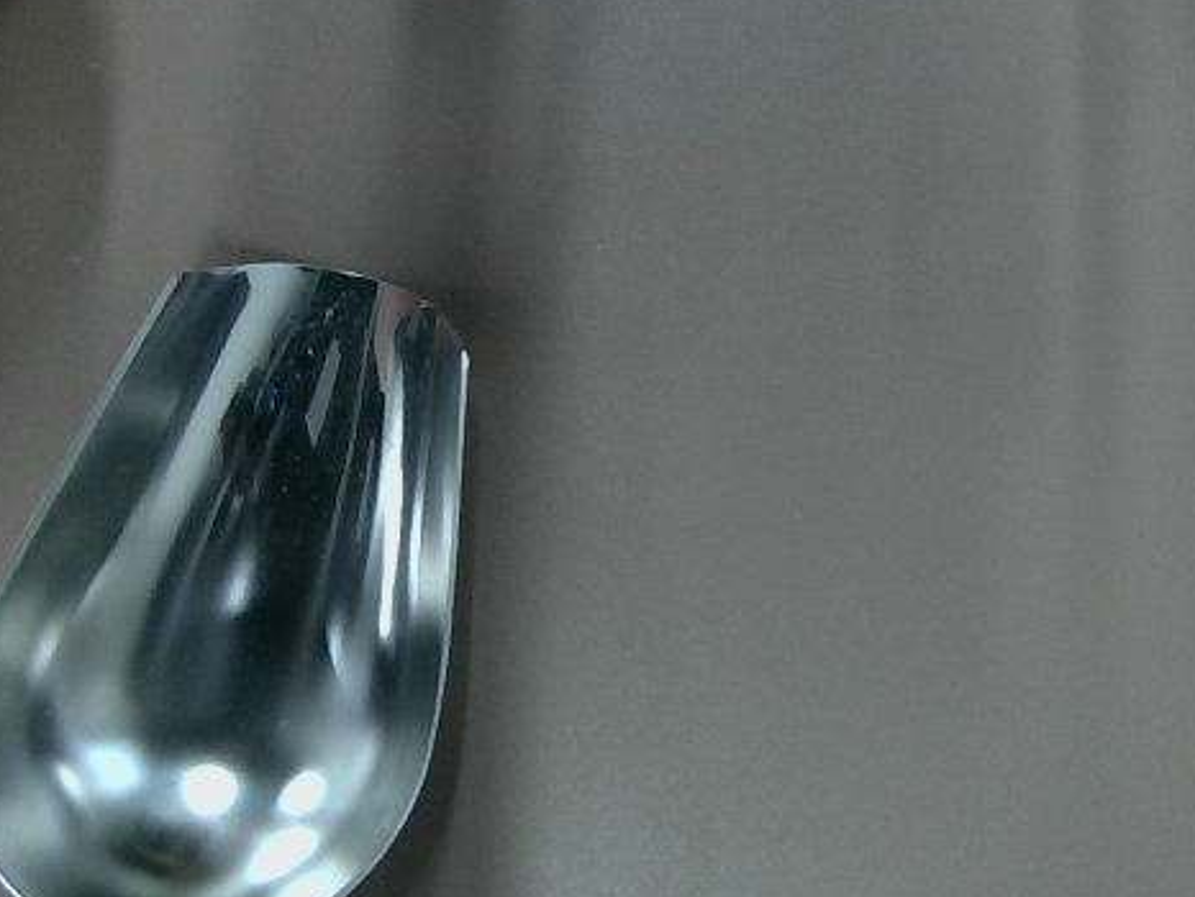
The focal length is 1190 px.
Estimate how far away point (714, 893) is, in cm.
28.2
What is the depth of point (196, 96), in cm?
28.4
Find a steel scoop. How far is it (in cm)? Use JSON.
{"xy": [203, 680], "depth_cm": 25.8}
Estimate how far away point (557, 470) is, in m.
0.284
